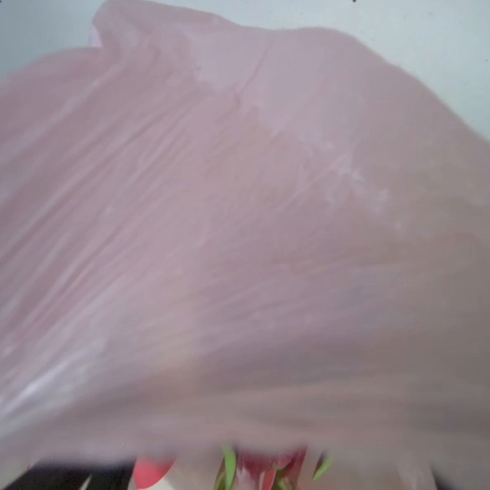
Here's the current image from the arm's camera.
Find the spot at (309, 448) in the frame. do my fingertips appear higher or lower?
Higher

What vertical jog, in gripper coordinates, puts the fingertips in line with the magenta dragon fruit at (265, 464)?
95 mm down

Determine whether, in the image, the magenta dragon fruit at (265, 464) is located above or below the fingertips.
Below

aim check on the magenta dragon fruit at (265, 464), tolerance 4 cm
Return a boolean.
False

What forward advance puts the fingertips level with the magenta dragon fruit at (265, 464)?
Approximately 27 mm

